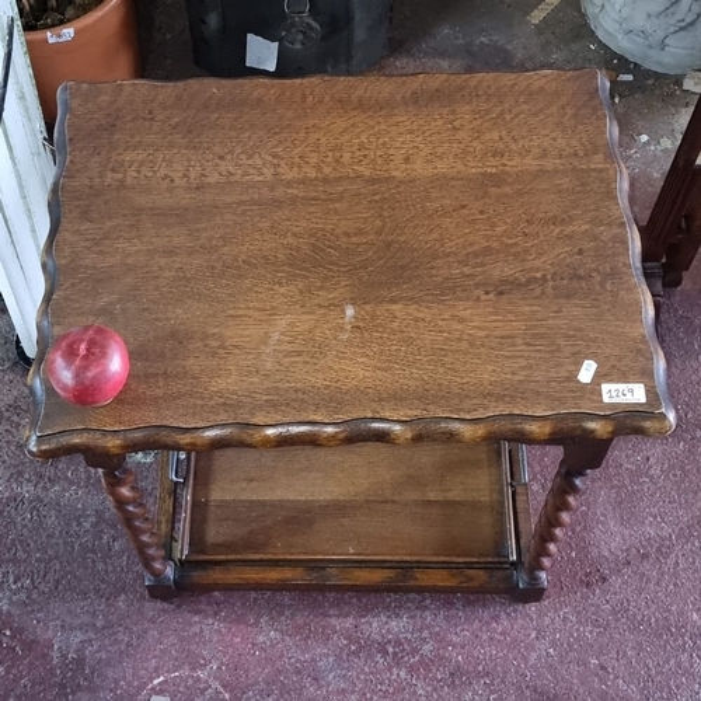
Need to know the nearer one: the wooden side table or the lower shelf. the wooden side table
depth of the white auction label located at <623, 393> around 1.34 m
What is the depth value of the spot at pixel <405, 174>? around 1.48 m
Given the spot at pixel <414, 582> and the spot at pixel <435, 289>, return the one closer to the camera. the spot at pixel <435, 289>
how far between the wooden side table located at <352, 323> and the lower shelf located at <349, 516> around 0.40 m
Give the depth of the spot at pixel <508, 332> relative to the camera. around 1.38 m
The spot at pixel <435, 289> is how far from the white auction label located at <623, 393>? around 0.21 m
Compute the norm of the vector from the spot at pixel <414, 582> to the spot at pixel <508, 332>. around 0.42 m
